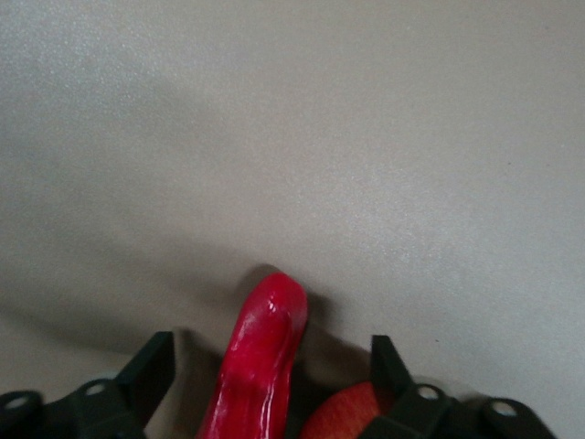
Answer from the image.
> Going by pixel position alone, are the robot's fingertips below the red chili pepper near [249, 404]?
no
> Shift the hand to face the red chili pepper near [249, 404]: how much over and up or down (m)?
left: 0.007 meters / down: 0.003 meters
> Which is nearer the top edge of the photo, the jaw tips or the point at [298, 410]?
the jaw tips
